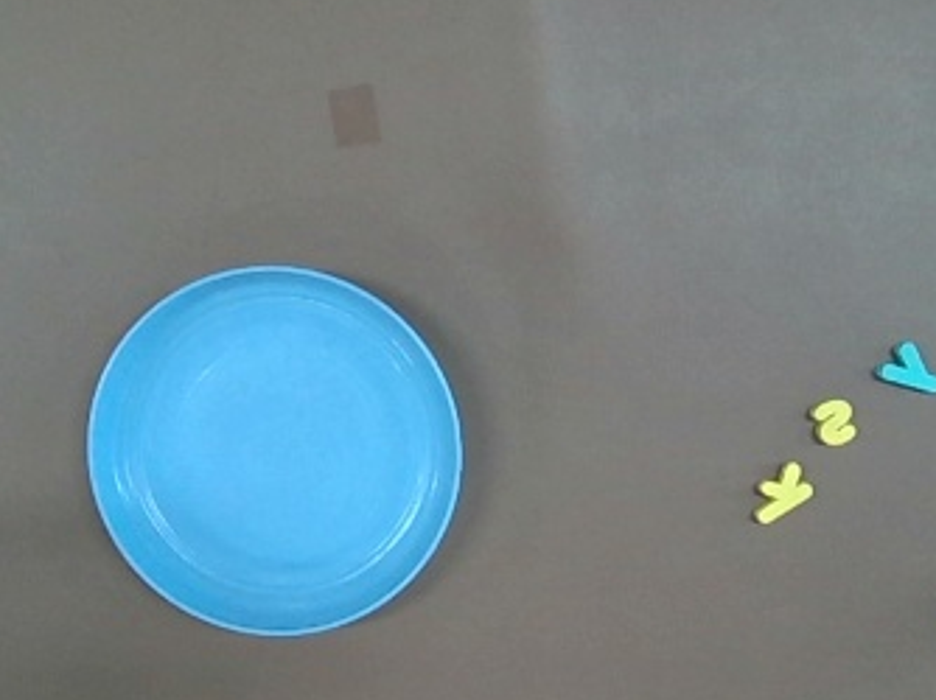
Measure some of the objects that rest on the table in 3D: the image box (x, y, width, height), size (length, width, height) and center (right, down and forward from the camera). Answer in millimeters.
blue plate: [87, 266, 375, 370]; [193, 192, 20]; [-103, 55, 581] mm

